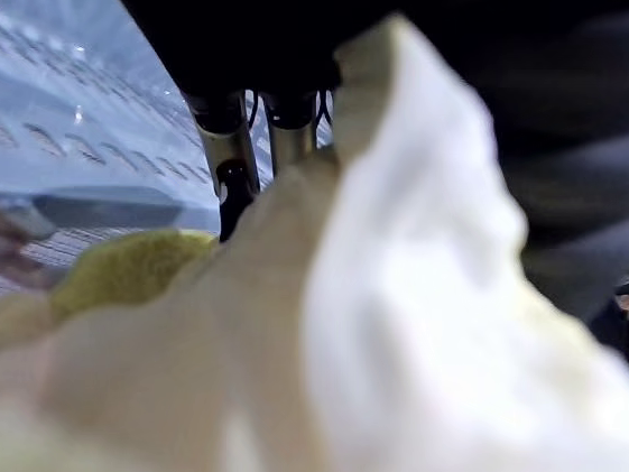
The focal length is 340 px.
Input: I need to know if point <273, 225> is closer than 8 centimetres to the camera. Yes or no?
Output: yes
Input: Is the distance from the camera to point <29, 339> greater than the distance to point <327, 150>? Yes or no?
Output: yes
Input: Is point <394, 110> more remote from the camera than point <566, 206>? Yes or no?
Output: no
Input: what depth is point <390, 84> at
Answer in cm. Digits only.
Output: 6.9
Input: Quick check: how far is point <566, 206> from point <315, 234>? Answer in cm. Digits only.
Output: 7.2
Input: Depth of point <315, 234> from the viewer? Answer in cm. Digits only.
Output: 6.2
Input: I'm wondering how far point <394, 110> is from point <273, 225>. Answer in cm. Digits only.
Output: 3.3
